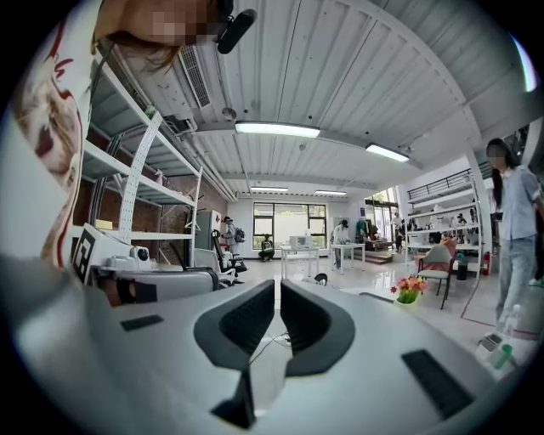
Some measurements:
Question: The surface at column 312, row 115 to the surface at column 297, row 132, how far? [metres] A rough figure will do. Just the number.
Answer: 0.5

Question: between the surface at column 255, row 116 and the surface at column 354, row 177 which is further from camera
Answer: surface at column 354, row 177

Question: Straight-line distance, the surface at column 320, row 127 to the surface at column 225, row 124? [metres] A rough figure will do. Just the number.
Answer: 1.7

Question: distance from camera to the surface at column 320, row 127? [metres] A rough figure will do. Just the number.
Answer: 2.0

